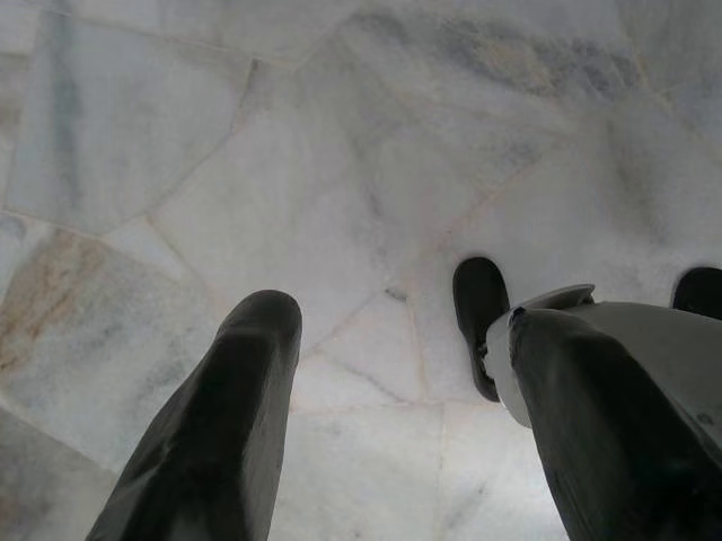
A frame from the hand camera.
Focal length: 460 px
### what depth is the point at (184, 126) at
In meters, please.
Maybe 0.673 meters.

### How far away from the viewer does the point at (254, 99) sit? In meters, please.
Roughly 0.657 meters.

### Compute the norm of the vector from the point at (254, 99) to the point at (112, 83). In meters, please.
Approximately 0.224 meters.

